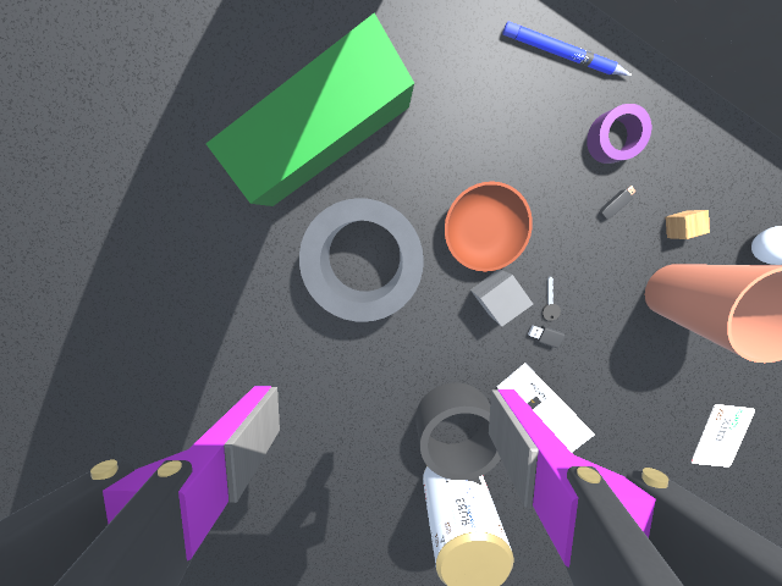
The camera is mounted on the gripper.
Is the block @ [315, 115] leftwards compared to the claw? (yes/no)
yes
In the end effector's frame, what displacement reaches the roll of tape @ [334, 287]?
Approximately 54 mm left, 17 mm up and 190 mm forward.
Quick check: fingertips to the key, along the approach axis, how far?
231 mm ahead.
fingertips to the cube @ [501, 297] under 400 mm? (yes/no)
yes
The roll of tape @ [462, 453] — how far ahead of the fingertips along the approach axis?
Around 224 mm to go.
Is the key leftwards compared to the claw? (yes/no)
no
by how far is the roll of tape @ [462, 453] above or below the gripper axis in the wrist cam image
Offset is 188 mm down.
Say whether the plug @ [546, 336] is less than 550 mm from the pincer tips. (yes/no)
yes
